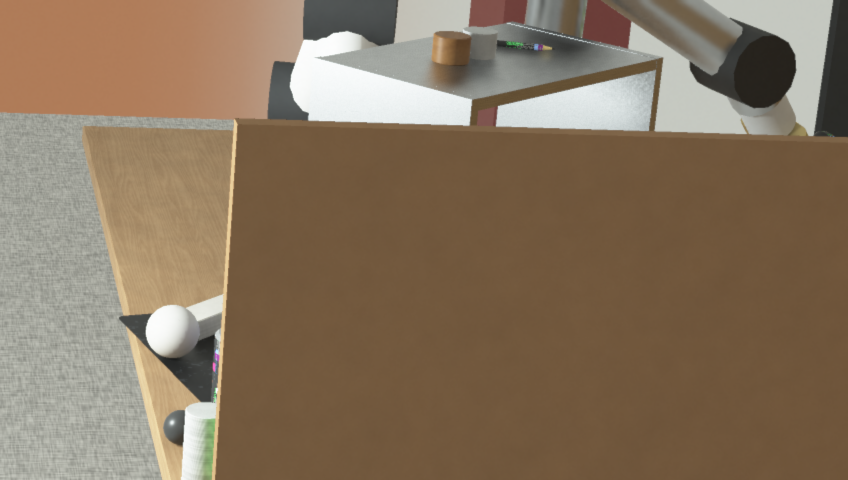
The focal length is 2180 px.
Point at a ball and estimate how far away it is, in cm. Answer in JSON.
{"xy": [172, 331], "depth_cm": 270.9}
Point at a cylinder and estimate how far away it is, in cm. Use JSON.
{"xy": [451, 48], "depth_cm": 240.1}
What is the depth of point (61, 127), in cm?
688.5
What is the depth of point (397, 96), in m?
2.322
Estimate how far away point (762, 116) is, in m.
3.040
